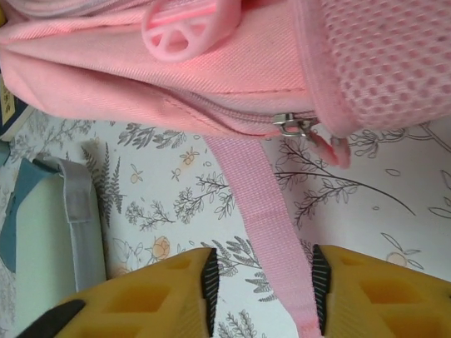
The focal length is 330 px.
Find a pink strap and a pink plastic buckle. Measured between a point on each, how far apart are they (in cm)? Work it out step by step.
Pink strap: pixel (243, 159), depth: about 16.4 cm
Pink plastic buckle: pixel (198, 15), depth: about 10.6 cm
Difference across the image: about 5.2 cm
Depth difference = 16.4 - 10.6 = 5.8 cm
Total distance = sqrt(difference across the image^2 + depth difference^2) = sqrt(5.2^2 + 5.8^2) = 7.8 cm
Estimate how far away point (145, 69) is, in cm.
11.6
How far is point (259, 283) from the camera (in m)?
0.190
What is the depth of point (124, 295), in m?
0.069
